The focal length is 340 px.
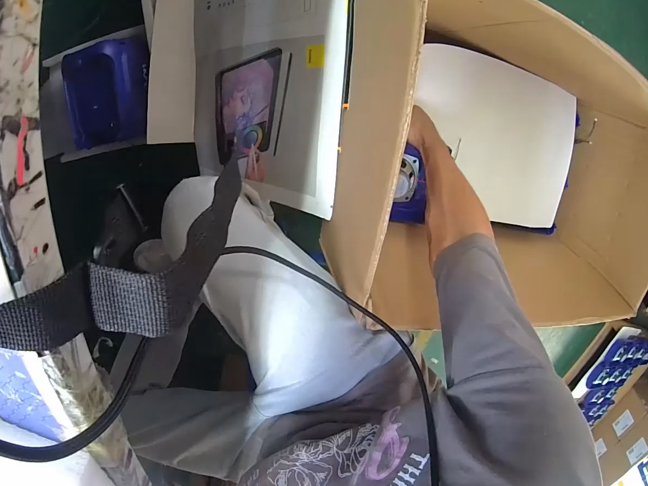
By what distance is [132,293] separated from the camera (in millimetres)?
86

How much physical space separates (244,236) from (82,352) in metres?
0.24

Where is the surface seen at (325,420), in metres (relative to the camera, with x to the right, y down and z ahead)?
(0.008, 0.236, 0.405)

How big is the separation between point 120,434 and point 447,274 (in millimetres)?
303

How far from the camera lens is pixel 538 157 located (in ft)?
2.23

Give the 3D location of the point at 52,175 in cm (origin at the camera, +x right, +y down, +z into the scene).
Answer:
(-70.5, -19.9, 65.7)

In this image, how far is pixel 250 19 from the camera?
458mm

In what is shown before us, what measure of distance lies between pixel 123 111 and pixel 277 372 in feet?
1.81

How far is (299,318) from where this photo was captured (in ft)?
1.18

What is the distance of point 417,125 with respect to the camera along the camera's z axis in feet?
1.73

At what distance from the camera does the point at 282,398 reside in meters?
0.41

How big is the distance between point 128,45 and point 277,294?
56.6 centimetres

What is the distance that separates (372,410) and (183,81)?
68.8cm

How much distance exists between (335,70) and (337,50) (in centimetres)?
2.9

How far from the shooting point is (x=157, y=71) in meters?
0.56

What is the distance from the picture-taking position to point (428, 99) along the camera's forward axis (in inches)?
23.19

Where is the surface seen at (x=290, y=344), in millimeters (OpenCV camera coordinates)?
(-37, 115, 365)

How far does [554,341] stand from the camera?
128.8cm
